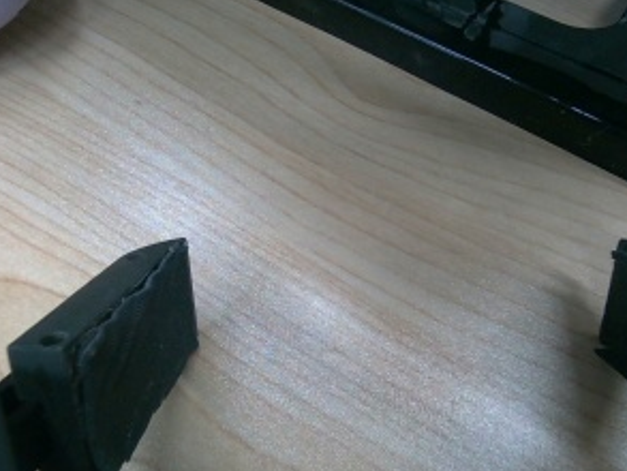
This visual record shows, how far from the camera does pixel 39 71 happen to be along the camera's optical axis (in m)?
0.147

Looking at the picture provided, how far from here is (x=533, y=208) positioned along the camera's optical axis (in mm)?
110

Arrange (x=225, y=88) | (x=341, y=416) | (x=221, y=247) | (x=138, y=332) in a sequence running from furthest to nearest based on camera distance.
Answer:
(x=225, y=88) → (x=221, y=247) → (x=341, y=416) → (x=138, y=332)

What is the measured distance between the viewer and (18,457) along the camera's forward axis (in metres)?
0.055

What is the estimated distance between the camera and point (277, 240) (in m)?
0.113

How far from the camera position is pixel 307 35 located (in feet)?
0.478

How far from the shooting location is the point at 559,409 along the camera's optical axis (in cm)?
8.9

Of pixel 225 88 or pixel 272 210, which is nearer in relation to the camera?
pixel 272 210

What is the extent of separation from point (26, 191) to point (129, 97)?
3.7cm

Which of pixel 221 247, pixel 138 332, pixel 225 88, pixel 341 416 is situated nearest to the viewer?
pixel 138 332

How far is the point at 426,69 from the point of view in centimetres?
12.8

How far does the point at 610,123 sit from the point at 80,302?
0.114m

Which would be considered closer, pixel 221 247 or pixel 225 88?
pixel 221 247

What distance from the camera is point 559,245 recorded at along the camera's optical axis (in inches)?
4.14

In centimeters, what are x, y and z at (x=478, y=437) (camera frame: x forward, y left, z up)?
(8.8, -3.2, -4.0)

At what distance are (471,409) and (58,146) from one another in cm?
12.3

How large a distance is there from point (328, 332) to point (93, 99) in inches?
3.85

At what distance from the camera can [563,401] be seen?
90 mm

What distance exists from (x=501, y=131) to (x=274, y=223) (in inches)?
2.59

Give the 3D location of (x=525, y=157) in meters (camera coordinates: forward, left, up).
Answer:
(0.117, -0.056, 0.021)

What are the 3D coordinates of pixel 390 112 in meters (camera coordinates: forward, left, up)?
(0.128, -0.022, 0.034)

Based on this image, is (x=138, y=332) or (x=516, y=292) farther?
(x=516, y=292)

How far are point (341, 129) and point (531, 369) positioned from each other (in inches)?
3.00
